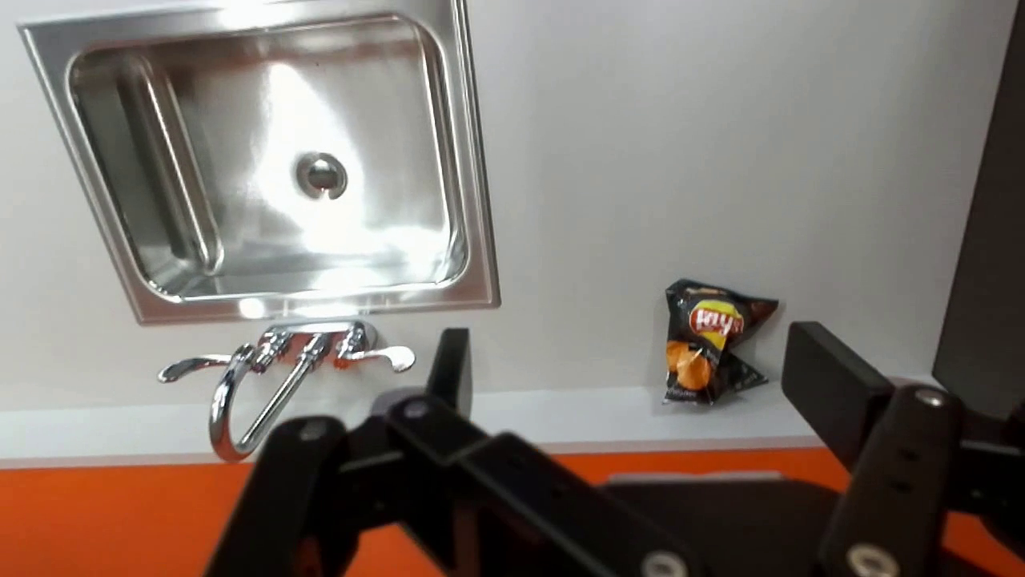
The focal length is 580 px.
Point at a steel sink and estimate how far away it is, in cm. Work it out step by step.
Position in the image: (480, 265)
Edge pixels: (76, 173), (482, 147)
Size in the image = sqrt((482 - 76)^2 + (173 - 147)^2) = 407 px
Actual size ≈ 48.5 cm
Distance from the camera = focal length * actual size / size in the image = 580 * 48.5 / 407 = 69.1 cm
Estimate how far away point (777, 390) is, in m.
0.728
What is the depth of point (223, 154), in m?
0.765
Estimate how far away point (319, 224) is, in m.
0.800
